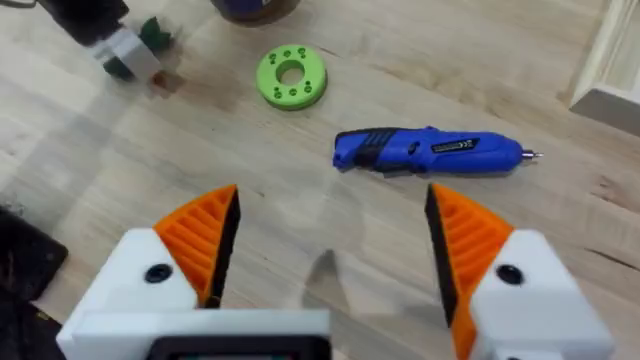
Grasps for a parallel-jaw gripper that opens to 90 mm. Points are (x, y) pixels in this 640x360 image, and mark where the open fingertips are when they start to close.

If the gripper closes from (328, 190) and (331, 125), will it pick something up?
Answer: No

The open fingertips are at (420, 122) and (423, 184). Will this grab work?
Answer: Yes

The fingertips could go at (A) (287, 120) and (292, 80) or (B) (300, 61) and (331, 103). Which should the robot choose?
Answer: A

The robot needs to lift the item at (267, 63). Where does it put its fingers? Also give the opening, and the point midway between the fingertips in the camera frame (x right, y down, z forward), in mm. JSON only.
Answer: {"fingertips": [[282, 122], [291, 77]], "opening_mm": 65, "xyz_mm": [-49, -96, 471]}

